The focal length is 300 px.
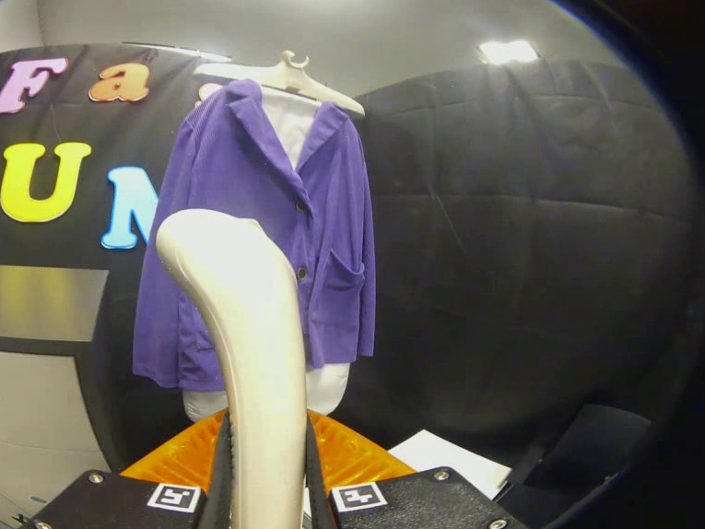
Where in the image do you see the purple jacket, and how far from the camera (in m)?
(269, 192), 0.446 m

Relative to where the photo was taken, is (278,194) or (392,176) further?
(392,176)

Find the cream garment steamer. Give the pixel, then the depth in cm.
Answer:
[247,372], 10.5 cm

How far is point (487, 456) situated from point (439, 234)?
80.8cm

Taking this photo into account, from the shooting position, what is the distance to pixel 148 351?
14.70 inches

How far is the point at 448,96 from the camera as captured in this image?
2.864ft

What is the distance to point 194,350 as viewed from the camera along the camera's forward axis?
0.388 metres

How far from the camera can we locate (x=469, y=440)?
74.0 centimetres

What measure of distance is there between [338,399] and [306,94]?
28.55 inches

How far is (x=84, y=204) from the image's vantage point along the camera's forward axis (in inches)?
23.55

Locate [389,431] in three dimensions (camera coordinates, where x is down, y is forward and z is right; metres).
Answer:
(0.679, 0.942, 0.179)

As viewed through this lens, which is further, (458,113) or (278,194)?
(458,113)

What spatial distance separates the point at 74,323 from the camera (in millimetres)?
167

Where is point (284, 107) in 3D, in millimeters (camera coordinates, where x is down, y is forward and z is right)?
(-332, 475, -101)

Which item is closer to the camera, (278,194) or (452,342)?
(278,194)

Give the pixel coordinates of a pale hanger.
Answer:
[288, 76]

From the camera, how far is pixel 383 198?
1.053 m

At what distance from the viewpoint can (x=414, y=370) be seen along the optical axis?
92.2 centimetres

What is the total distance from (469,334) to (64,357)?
2.910 ft

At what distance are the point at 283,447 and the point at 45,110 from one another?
1.150 metres
